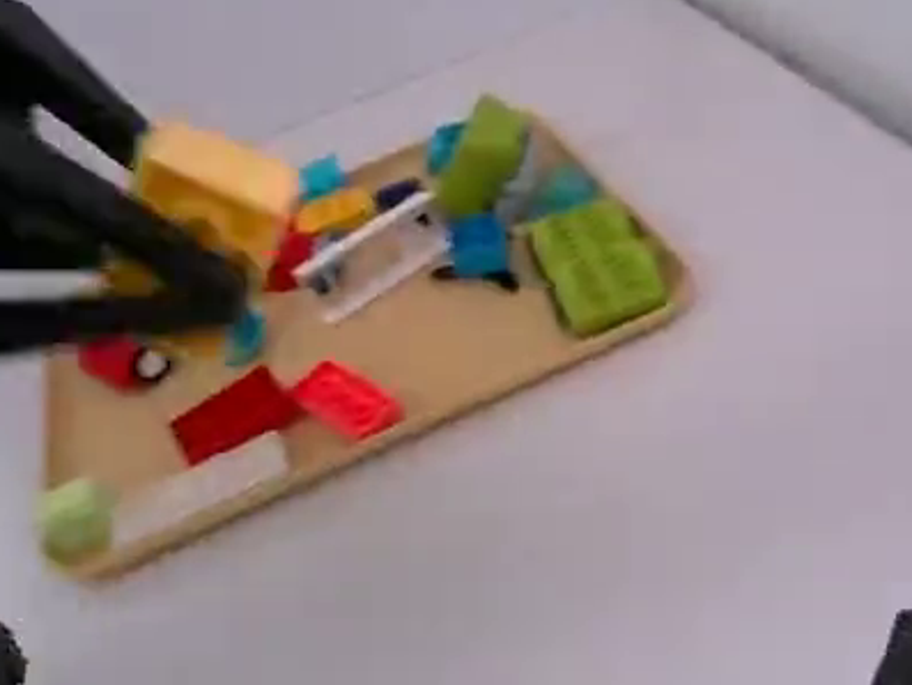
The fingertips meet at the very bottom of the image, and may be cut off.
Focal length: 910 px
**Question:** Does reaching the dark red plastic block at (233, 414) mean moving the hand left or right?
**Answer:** left

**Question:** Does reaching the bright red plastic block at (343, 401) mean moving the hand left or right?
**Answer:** left

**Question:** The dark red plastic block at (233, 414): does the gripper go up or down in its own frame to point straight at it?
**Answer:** down

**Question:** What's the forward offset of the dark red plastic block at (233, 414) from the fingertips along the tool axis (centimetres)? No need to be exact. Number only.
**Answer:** 35

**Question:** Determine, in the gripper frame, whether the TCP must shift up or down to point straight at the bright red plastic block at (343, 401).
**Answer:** down

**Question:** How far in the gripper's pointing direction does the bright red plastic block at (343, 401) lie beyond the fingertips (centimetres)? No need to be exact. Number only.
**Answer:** 36

